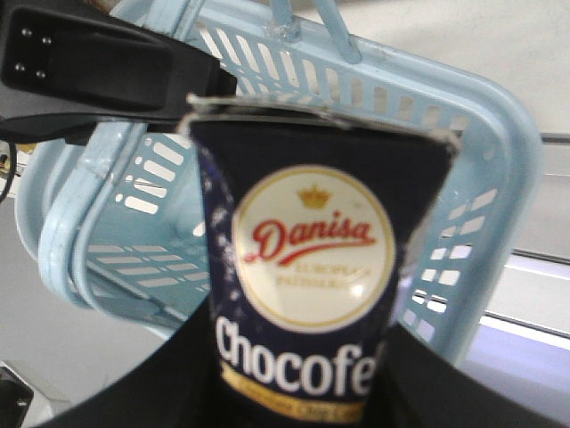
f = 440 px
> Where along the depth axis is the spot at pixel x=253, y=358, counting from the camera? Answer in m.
roughly 0.072 metres
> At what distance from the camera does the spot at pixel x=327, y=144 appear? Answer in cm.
roughly 6.8 centimetres
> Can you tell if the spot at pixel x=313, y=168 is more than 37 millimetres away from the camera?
yes
